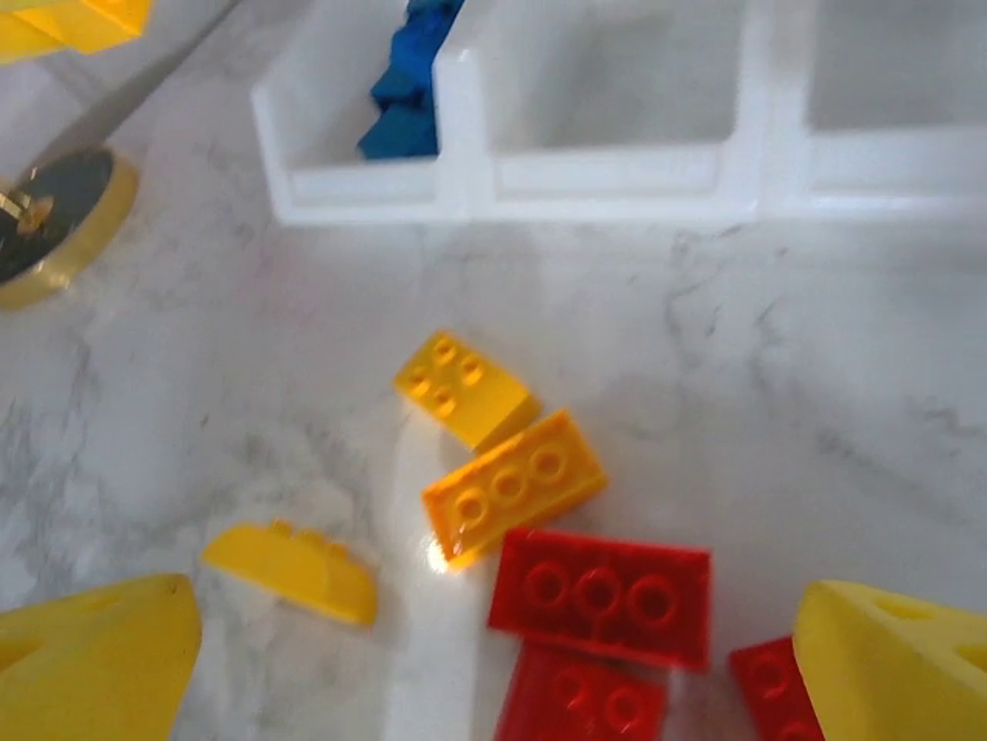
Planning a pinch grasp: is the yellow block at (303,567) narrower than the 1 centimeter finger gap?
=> Nope.
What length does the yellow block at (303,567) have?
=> Around 6.2 centimeters.
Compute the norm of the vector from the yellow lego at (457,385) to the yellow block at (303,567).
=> Around 8.6 centimeters.
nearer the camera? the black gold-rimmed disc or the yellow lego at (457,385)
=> The yellow lego.
